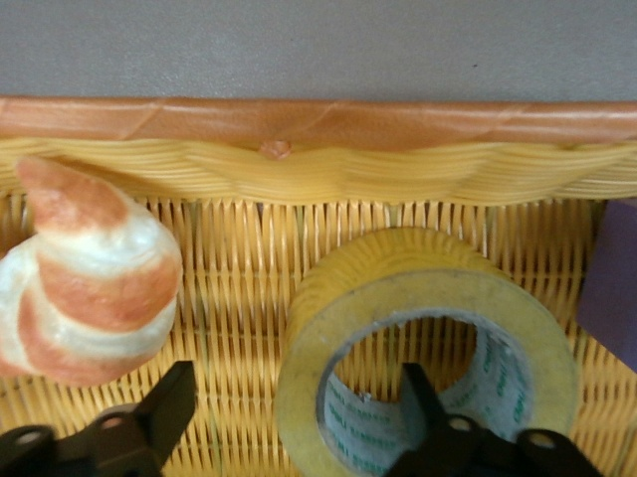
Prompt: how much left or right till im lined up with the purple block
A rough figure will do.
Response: Right by 131 millimetres

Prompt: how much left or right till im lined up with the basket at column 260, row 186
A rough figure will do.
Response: Left by 13 millimetres

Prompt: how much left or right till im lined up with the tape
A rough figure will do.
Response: Right by 34 millimetres

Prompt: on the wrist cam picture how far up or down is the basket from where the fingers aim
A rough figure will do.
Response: Up by 85 millimetres

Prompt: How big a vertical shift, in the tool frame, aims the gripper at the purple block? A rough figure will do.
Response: Up by 32 millimetres

